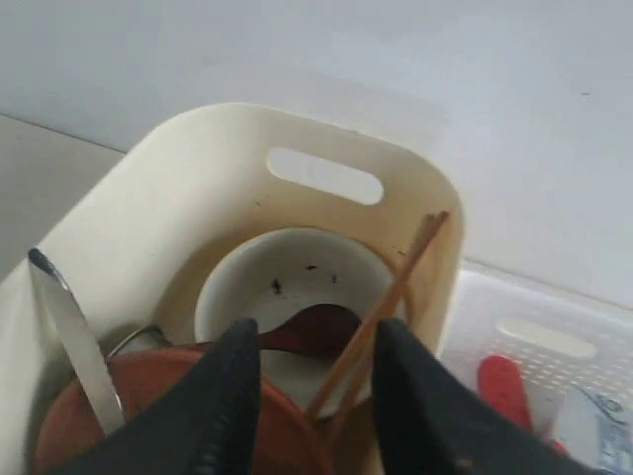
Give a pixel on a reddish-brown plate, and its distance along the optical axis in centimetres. x=138, y=378, 21.7 centimetres
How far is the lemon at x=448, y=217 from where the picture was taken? I don't see a lemon.
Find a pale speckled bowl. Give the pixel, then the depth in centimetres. x=288, y=278, 35.5 centimetres
